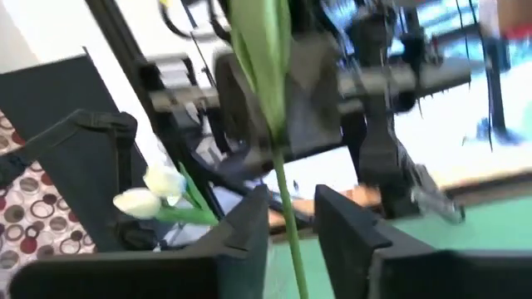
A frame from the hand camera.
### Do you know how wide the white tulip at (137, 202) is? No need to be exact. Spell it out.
Four centimetres

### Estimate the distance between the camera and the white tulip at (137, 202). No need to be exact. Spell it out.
Twenty-nine centimetres

